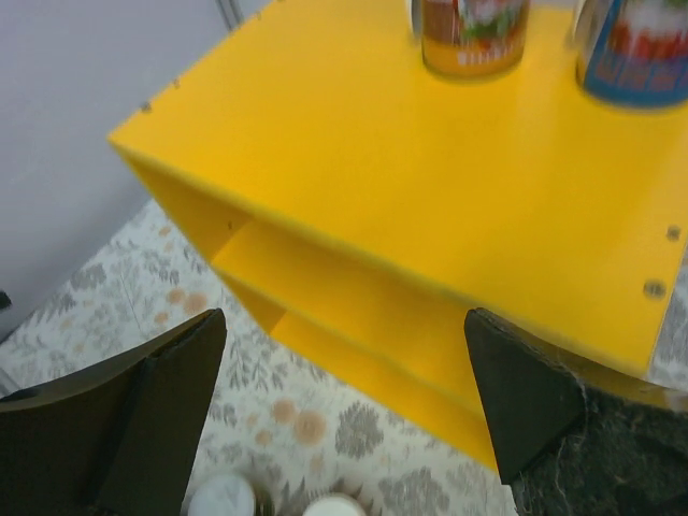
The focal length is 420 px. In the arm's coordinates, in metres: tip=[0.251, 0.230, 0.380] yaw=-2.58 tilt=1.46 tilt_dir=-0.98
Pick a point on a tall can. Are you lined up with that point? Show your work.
Tall can: pixel (474, 38)
Going straight down, the gripper lands at: (415, 468)
Offset right in the picture: about 0.072 m
Offset up in the picture: about 0.173 m
Picture right, in the arm's axes = (cos(yaw), sin(yaw)) = (cos(-2.58), sin(-2.58)) = (-0.846, -0.533)
Picture up, in the arm's axes = (-sin(yaw), cos(yaw)) = (0.533, -0.846)
Move = offset right * picture right + offset up * picture up = 0.072 * (-0.846, -0.533) + 0.173 * (0.533, -0.846) = (0.031, -0.185) m
New position = tip + move = (0.251, 0.230) + (0.031, -0.185) = (0.282, 0.045) m
Length of the move = sqrt(0.031^2 + (-0.185)^2) = 0.188 m
Lined up (within 0.02 m)? 0.188 >= 0.02, so no
